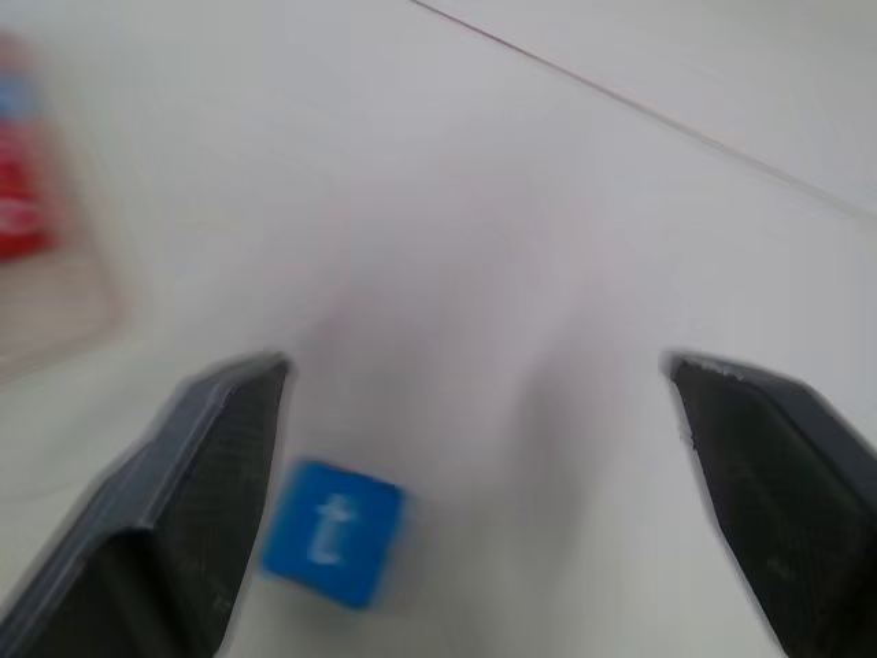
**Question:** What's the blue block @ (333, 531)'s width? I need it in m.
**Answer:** The blue block @ (333, 531): about 0.028m.

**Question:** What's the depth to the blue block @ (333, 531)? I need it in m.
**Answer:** The camera is 0.126m from the blue block @ (333, 531).

